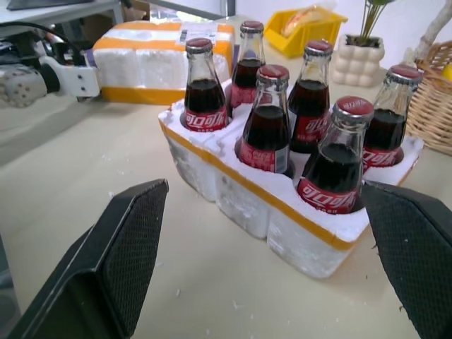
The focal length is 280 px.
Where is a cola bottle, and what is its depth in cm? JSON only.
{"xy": [383, 139], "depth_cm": 25.8}
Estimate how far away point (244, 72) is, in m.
0.338
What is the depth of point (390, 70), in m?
0.239
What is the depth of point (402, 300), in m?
0.076
